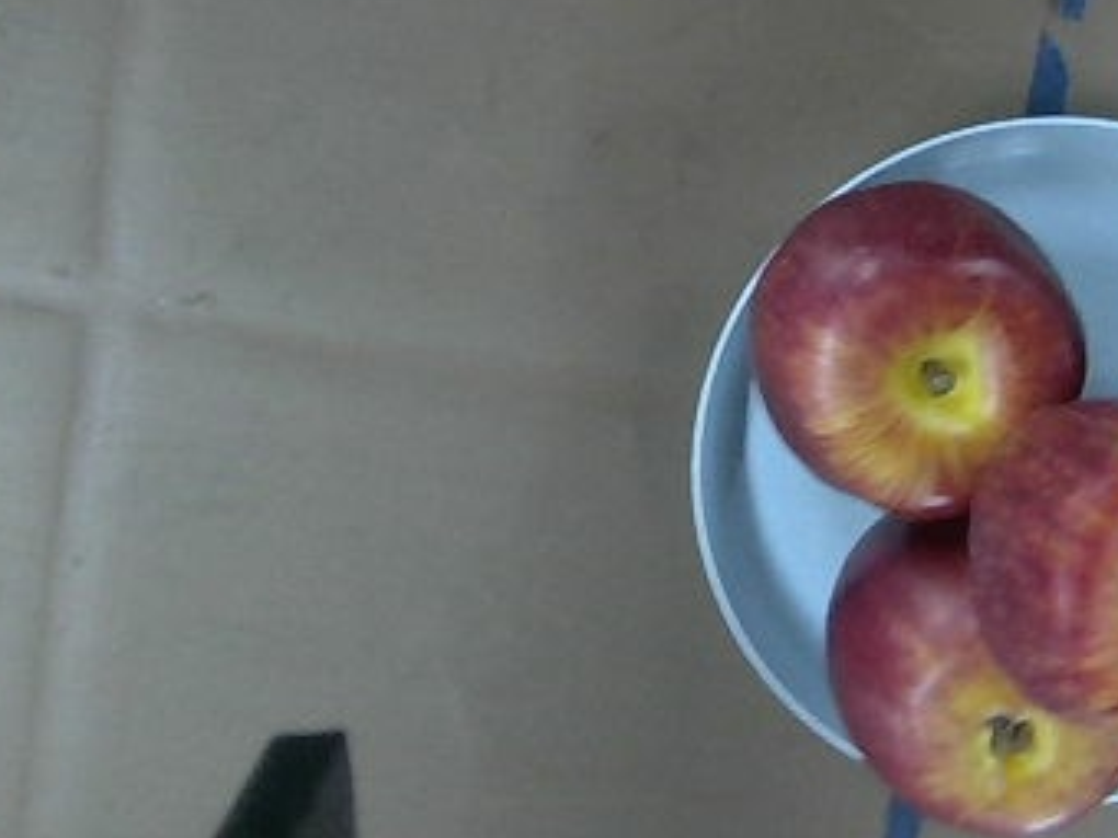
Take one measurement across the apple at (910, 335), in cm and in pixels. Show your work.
Real size ≈ 7.2 cm
Endpoints: (795, 454), (1018, 225)
Size in the image = √((1018 - 795)² + (454 - 225)²) = 320 px
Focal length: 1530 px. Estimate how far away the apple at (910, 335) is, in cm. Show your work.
Distance = focal length × real size / size in the image = 1530 × 7.2 / 320 = 34.4 cm
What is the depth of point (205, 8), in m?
0.395
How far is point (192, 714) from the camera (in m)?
0.422
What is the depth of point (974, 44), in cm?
39.7
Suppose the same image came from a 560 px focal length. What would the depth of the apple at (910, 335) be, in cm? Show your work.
Distance = focal length × real size / size in the image = 560 × 7.2 / 320 = 12.6 cm
